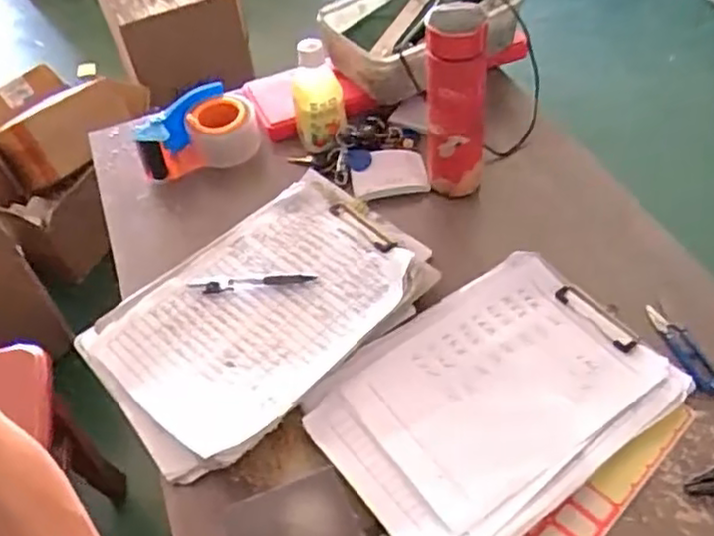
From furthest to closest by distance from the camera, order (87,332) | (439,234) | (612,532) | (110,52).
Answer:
(110,52)
(439,234)
(87,332)
(612,532)

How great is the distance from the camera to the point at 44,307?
1.336m

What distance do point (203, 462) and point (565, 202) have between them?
519mm

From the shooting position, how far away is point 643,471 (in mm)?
598

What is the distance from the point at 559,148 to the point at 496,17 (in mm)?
192

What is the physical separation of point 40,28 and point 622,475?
8.367 feet

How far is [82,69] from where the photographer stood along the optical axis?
7.112 feet

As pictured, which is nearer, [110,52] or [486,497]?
[486,497]

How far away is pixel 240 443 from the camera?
2.010ft

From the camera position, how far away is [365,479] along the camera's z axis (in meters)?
0.610

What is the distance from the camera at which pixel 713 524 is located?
57.0cm

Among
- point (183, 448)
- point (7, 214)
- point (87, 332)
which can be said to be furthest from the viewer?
point (7, 214)

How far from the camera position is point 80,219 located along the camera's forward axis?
1.557m

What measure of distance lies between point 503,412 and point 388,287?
0.166 metres

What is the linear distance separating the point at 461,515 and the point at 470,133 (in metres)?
0.394

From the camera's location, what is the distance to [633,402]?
62.5 cm

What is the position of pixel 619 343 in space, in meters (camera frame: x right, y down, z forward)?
(0.253, 0.072, 0.669)

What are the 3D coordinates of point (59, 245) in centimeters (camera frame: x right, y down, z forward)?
(-66.6, -5.0, 156.1)

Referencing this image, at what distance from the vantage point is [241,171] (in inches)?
35.83

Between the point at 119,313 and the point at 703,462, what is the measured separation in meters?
0.575

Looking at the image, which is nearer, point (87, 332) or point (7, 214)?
point (87, 332)

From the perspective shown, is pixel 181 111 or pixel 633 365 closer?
pixel 633 365

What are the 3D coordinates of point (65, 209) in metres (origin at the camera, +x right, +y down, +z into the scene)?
(-0.654, -0.131, 1.563)
